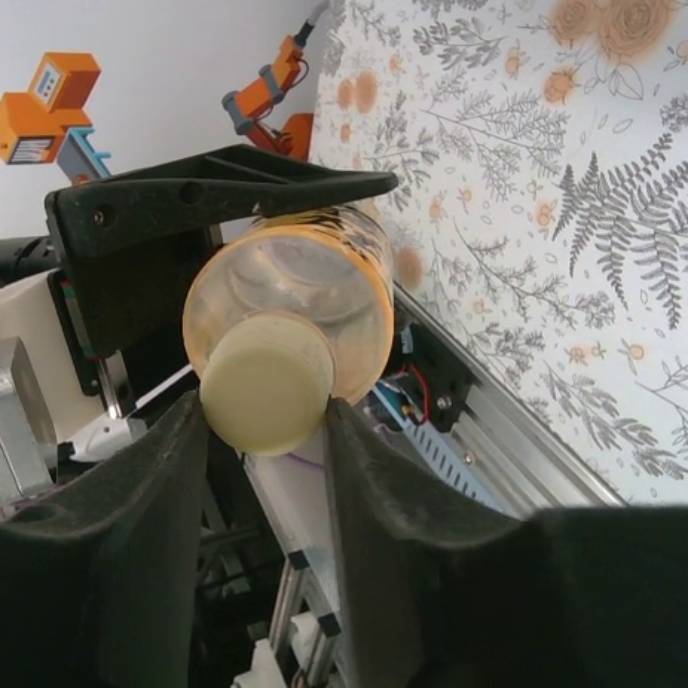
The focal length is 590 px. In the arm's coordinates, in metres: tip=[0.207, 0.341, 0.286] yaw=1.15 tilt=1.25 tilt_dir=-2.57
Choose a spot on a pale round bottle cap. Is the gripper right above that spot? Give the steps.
Pale round bottle cap: pixel (266, 390)
Going straight down, the gripper lands: right of the picture
Gap right in the picture: about 0.008 m (measured parallel to the ground, though from here the point appears left of the landing spot)
Gap up in the picture: about 0.008 m
Picture right, in the arm's axes = (cos(yaw), sin(yaw)) = (cos(1.15), sin(1.15)) = (0.408, 0.913)
Picture up, in the arm's axes = (-sin(yaw), cos(yaw)) = (-0.913, 0.408)
Move = gap right * picture right + gap up * picture up = 0.008 * (0.408, 0.913) + 0.008 * (-0.913, 0.408) = (-0.004, 0.011) m
New position = tip + move = (0.207, 0.341) + (-0.004, 0.011) = (0.203, 0.352) m
Distance to move = sqrt((-0.004)^2 + 0.011^2) = 0.012 m
Lined up (within 0.02 m)? 0.012 < 0.02, so yes
